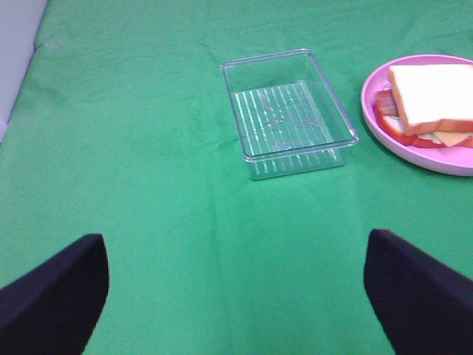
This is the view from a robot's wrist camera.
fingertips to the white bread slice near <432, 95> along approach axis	343 mm
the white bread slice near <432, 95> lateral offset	246 mm to the right
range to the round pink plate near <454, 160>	440 mm
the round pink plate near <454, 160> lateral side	Right
